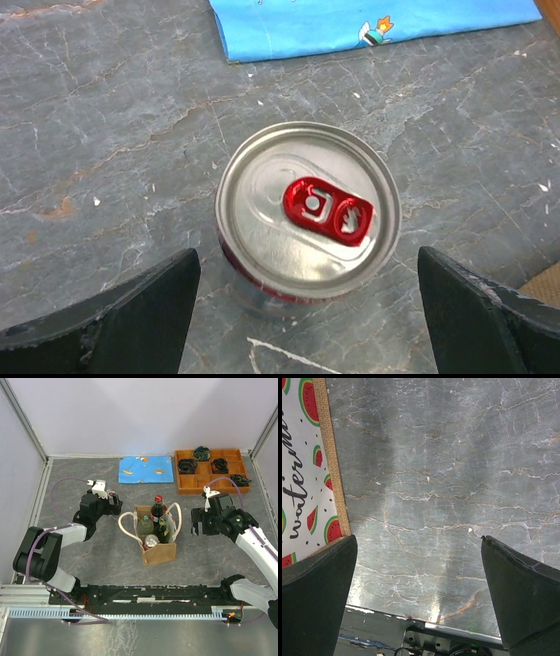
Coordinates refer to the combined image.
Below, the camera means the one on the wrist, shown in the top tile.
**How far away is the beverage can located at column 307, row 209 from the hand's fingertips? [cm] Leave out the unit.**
5.1

